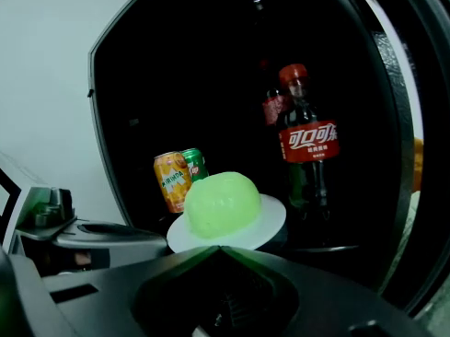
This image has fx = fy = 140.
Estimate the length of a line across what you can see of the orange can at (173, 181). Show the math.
Real span ~ 5.4 cm
Opposite edges: (160, 186), (189, 177)
Span in pixels = sqrt((189 - 160)**2 + (186 - 177)**2) = 30 px
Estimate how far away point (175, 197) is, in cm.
23.7
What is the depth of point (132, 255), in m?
0.122
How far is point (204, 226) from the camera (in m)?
0.139
